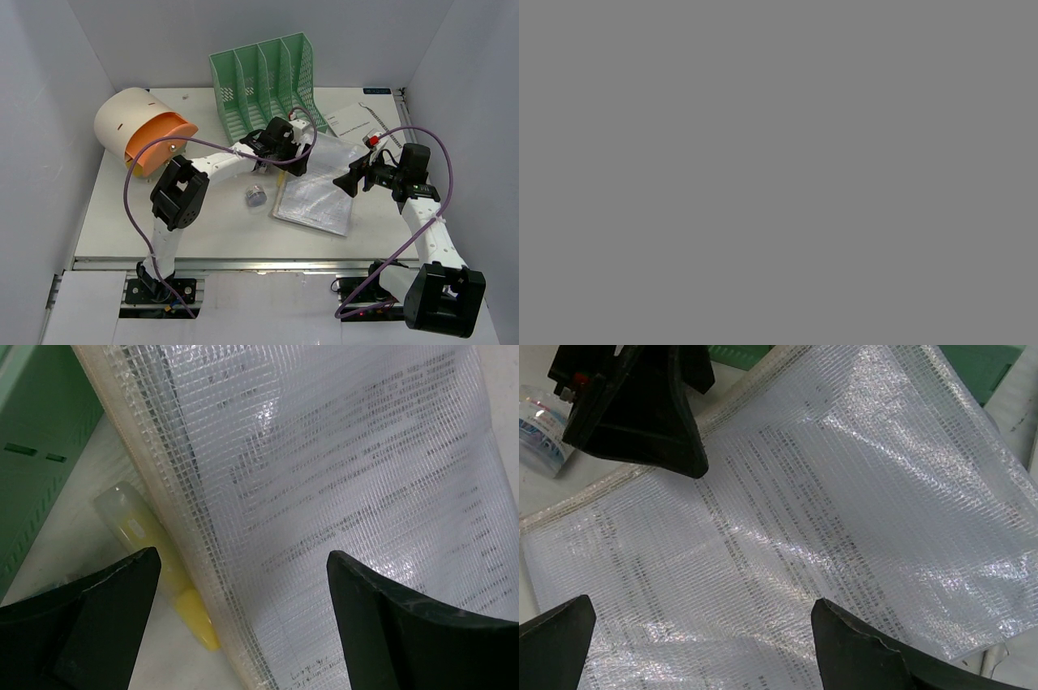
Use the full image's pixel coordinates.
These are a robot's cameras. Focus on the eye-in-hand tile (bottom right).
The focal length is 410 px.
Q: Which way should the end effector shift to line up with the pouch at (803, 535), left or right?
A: right
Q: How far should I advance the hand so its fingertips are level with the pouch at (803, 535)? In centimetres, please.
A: 11.1
